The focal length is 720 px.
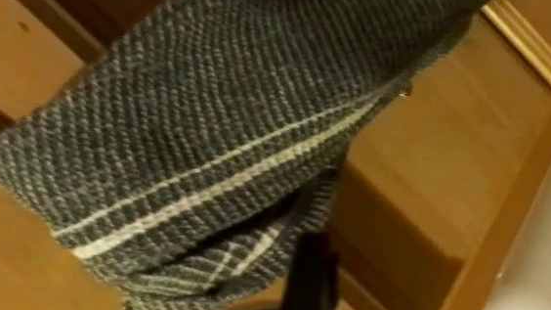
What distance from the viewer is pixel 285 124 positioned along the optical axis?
0.914 ft

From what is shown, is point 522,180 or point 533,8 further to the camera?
point 533,8

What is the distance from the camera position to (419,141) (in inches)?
17.82

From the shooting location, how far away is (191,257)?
25.7cm

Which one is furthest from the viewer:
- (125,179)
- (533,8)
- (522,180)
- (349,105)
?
(533,8)

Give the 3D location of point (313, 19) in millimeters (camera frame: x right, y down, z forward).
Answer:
(16, -54, 293)

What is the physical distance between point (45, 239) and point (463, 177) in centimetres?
27.5

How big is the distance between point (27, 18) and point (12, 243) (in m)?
0.102

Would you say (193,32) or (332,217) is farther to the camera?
(332,217)

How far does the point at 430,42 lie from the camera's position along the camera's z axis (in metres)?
0.310

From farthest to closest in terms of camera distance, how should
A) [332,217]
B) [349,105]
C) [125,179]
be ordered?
[332,217], [349,105], [125,179]

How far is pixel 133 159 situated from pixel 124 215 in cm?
2.0

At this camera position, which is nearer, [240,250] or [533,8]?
[240,250]

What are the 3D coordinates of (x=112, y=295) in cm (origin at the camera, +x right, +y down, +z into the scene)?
(-6.0, 5.3, 27.9)

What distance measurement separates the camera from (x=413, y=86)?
1.561 ft

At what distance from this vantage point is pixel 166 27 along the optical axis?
0.281 metres

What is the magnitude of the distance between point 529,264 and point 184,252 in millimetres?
590

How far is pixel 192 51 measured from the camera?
0.922 feet

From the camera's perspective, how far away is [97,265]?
0.838 feet

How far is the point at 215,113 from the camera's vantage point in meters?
0.275

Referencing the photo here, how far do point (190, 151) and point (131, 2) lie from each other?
0.516 ft

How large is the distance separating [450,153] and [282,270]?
0.762 ft

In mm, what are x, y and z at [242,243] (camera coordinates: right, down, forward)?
(-11, 32, 263)
